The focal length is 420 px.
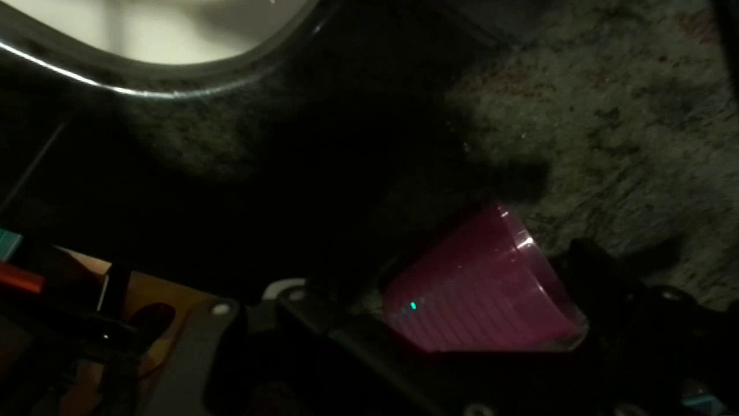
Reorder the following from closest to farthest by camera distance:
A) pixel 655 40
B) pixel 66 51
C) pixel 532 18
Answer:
pixel 66 51, pixel 532 18, pixel 655 40

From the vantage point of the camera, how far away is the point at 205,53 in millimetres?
170

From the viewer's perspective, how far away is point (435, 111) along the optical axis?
0.646 ft

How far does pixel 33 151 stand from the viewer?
0.550 feet

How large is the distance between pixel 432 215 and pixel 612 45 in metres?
0.12

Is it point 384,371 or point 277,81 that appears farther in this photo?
point 277,81

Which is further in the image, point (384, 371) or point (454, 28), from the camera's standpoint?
point (454, 28)

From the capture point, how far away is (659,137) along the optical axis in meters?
0.24

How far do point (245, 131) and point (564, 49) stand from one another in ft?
0.48

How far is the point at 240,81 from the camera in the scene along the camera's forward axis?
170 millimetres

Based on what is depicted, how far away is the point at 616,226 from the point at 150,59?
0.28 m

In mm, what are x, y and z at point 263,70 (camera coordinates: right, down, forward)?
(-44, -56, 169)

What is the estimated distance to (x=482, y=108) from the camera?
0.661ft

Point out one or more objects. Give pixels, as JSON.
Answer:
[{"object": "pink cup", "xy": [478, 288]}]

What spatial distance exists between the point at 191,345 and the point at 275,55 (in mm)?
116

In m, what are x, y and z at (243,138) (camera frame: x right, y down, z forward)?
(-0.056, -0.031, 0.184)

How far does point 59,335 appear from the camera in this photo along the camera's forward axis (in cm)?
28.2

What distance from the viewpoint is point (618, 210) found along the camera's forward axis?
273mm
